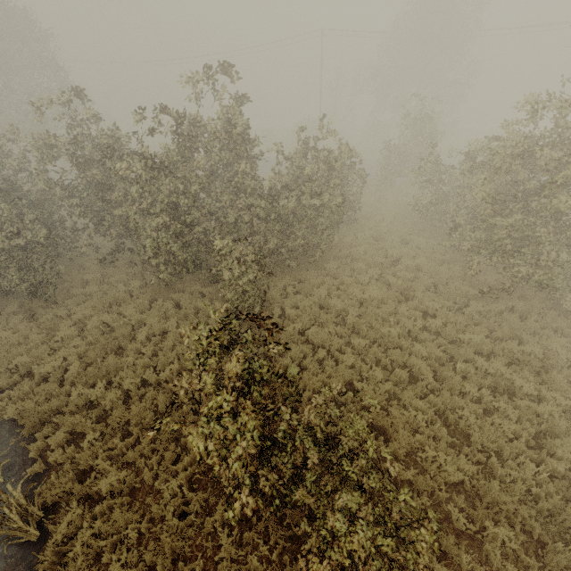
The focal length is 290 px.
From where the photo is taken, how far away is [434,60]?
94.1ft

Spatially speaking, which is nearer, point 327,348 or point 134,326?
point 327,348

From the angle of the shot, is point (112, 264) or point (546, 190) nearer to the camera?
point (546, 190)

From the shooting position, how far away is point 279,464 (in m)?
4.89

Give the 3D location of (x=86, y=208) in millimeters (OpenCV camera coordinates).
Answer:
(-8713, -3387, 12531)

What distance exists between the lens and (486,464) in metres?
6.42

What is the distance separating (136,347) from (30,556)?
5.13 metres

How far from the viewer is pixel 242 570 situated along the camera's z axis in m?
5.18

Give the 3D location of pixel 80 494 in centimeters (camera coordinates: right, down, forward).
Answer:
(-444, 454, 619)

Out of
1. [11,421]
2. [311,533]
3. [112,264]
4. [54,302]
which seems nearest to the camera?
[311,533]

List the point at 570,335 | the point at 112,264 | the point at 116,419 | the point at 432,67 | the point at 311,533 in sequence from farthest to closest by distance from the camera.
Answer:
the point at 432,67 → the point at 112,264 → the point at 570,335 → the point at 116,419 → the point at 311,533

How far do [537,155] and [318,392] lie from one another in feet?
28.2

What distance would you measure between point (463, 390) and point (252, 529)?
6054 mm

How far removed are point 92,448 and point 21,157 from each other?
13.5 meters

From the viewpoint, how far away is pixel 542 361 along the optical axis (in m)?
8.60

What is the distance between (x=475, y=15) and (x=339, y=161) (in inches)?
1233

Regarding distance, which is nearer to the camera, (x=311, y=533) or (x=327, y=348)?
(x=311, y=533)

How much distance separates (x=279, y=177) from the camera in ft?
40.2

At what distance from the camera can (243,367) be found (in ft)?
13.8

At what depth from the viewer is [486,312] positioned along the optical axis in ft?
34.0

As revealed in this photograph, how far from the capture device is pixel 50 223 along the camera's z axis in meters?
13.3

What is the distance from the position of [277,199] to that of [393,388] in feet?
28.5

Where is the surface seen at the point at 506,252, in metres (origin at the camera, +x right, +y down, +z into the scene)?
(7.34, -1.11, 9.48)
